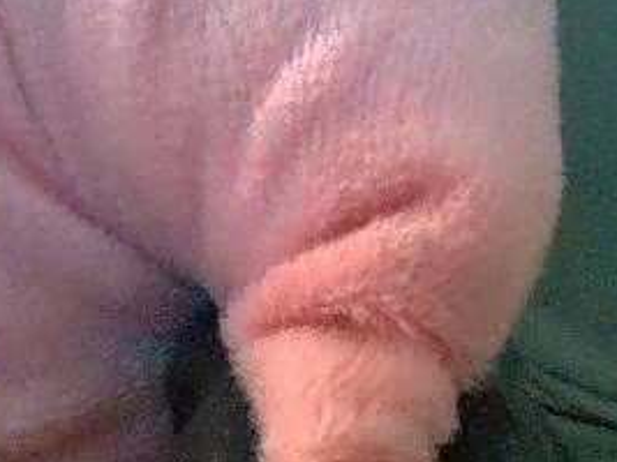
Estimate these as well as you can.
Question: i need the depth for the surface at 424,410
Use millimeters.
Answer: 64 millimetres

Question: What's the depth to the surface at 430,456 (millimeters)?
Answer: 65 millimetres

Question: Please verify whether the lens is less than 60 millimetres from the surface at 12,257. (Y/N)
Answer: N

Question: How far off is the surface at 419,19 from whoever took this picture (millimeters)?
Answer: 73 millimetres

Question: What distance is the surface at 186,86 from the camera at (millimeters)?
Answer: 82 millimetres

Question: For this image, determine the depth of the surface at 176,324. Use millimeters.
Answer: 101 millimetres

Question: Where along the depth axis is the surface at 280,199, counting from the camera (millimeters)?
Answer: 76 millimetres

